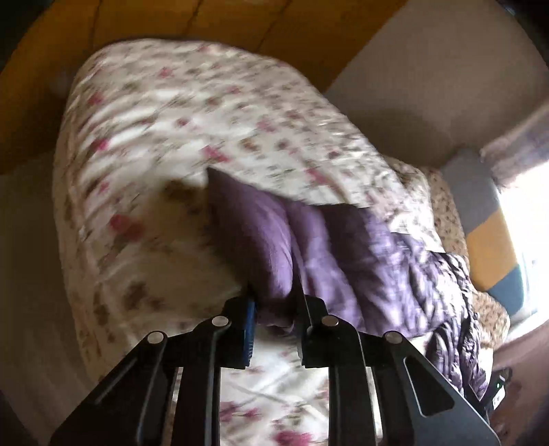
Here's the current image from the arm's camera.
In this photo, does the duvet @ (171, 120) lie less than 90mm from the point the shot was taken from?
No
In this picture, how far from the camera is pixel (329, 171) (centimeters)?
Roughly 30.8cm from the viewpoint.
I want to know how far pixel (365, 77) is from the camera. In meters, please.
Close to 1.093m.
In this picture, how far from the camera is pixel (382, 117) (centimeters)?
113.5cm or so.
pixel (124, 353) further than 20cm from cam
No
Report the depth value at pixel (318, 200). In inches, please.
I'd estimate 10.5in.
